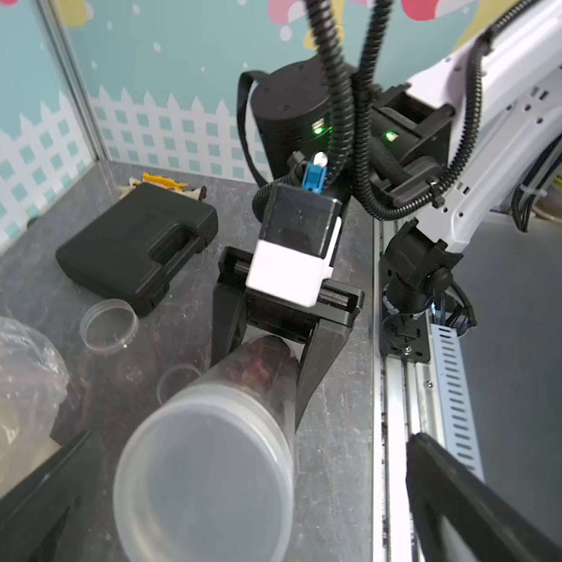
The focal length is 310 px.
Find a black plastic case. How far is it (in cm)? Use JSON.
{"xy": [124, 256], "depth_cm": 51.7}
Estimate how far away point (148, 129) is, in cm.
79.4
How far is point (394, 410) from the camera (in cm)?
42.8
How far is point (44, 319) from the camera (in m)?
0.519
